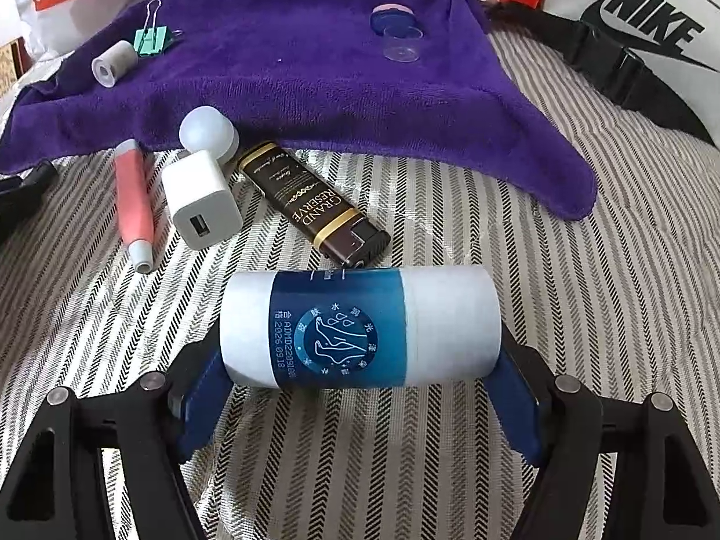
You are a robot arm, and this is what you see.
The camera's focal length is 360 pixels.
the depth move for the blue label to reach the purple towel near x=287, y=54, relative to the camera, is farther
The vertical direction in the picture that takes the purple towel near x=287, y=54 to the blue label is down.
